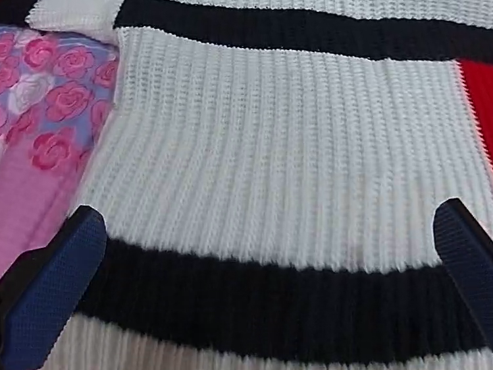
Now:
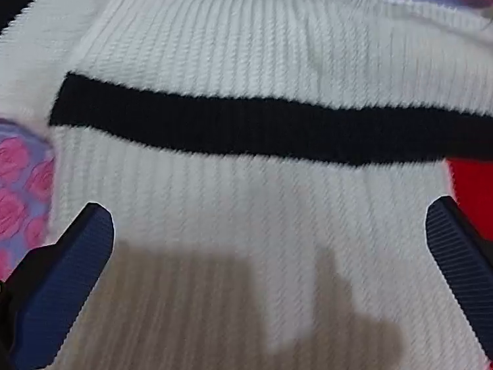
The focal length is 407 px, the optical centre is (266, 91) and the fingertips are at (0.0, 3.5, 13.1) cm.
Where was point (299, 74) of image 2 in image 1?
out of view
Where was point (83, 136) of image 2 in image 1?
[145, 35]
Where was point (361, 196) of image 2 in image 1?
[381, 81]
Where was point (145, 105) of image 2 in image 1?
[196, 14]
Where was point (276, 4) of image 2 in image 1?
out of view
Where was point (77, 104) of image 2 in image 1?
[138, 14]
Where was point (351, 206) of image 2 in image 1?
[372, 87]
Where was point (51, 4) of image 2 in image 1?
out of view
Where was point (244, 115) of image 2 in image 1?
[279, 21]
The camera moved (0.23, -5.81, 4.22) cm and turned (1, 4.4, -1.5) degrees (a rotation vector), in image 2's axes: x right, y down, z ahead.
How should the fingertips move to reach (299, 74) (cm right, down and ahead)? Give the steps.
Same point in image 1: out of view, so can't triangulate
Depth ≈ 26.4 cm
Right of the camera = (x − centre x) × depth / focal length = (299 − 266) × 26.4 / 407 = 2.1 cm
Down from the camera = (y − centre y) × depth / focal length = (74 − 91) × 26.4 / 407 = -1.1 cm
Offset = (right, down, depth) − fingertips = (2.1, -1.1, 26.4) − (0.0, 3.5, 13.1) = (2.1, -4.6, 13.3) cm
Is that point where the fingertips would close? no
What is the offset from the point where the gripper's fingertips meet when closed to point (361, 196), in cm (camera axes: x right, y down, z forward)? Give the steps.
Same point in image 1: (381, 81)
Lens distortion: small
With the camera's turn undone = (381, 81) rotated by (-1, -4.4, 1.5) degrees = (348, 91)
Disparity in y = 91 − 196 = -105 px
Pixels from centre = 91 − 91 = 0 px
Depth = (focal length × move down − pixels from centre × move ahead) / disparity = (407 × (-5.81) − 0 × 4.22) / (-105) = (-2364.67 − 0) / (-105) = -2364.67 / (-105) = 22.5 cm
Right of the camera ≈ 5.5 cm
Down from the camera ≈ 6.1 cm
Offset = (right, down, depth) − fingertips = (5.5, 6.1, 22.5) − (0.0, 3.5, 13.1) = (5.5, 2.6, 9.4) cm
Is that point where the fingertips would close? no
